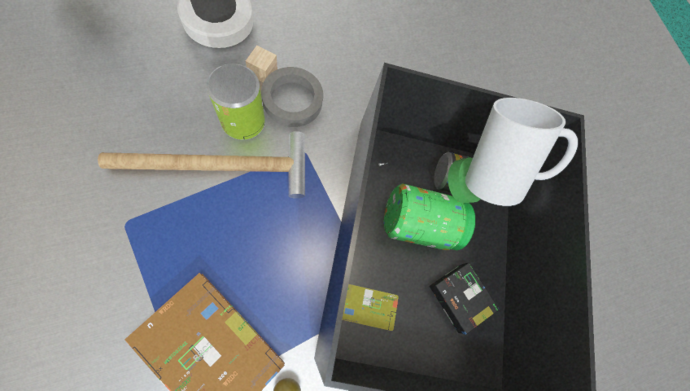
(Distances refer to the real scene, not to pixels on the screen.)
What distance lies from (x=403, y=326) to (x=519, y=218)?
0.877 feet

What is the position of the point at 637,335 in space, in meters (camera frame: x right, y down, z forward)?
(0.504, 0.240, 0.582)

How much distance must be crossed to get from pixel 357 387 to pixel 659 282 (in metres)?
0.629

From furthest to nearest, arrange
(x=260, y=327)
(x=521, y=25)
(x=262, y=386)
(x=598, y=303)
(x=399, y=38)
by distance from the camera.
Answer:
(x=521, y=25)
(x=399, y=38)
(x=598, y=303)
(x=260, y=327)
(x=262, y=386)

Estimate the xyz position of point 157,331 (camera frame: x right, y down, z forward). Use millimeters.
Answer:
(-257, 185, 463)

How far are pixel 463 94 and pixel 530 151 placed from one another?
137 mm

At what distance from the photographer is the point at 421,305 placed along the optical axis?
1.772 ft

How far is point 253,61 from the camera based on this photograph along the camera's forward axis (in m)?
0.584

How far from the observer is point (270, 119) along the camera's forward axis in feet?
1.967

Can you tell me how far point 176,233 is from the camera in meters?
0.520

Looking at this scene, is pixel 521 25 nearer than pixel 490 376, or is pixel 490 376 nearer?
pixel 490 376

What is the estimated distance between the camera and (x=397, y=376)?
445mm

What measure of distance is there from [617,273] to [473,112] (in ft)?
1.341

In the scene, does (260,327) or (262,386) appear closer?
(262,386)

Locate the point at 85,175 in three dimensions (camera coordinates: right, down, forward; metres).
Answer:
(-0.403, -0.031, 0.525)

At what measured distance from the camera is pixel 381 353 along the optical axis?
1.674ft

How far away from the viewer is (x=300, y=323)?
0.508m

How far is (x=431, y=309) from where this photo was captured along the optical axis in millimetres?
540

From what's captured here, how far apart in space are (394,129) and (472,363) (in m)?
0.404

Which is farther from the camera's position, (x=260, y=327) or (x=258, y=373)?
(x=260, y=327)

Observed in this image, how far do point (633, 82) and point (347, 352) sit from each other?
0.843 m

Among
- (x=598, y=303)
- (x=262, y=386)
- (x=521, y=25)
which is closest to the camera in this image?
(x=262, y=386)

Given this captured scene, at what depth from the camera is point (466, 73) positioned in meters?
0.694
